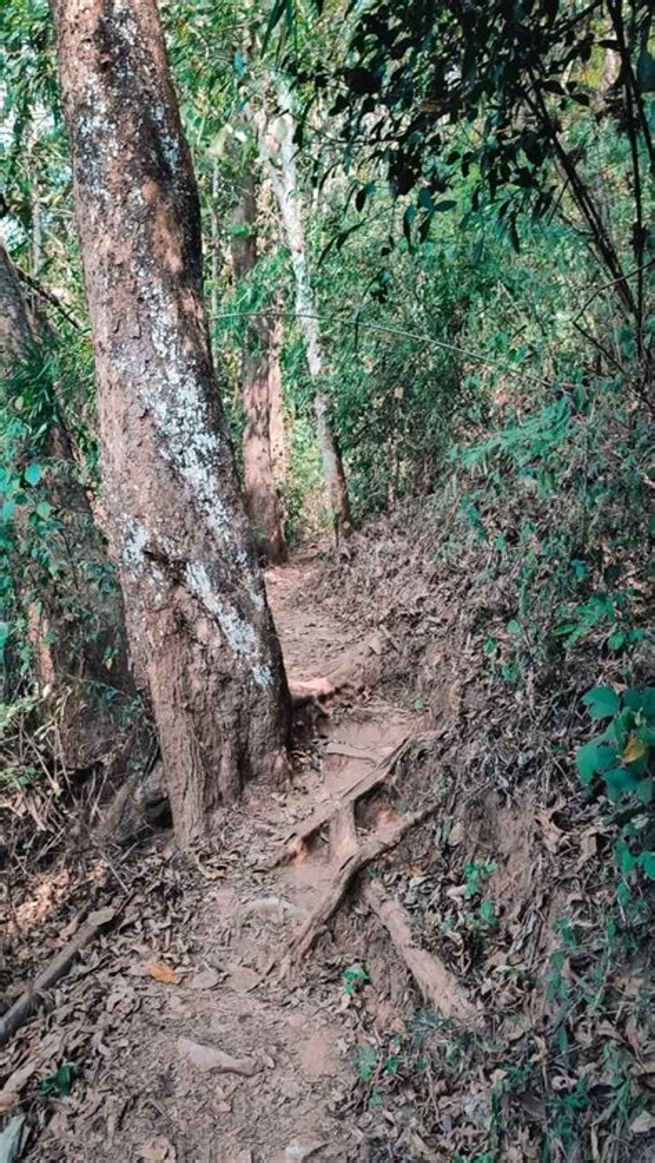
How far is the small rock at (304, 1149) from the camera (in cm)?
278.1
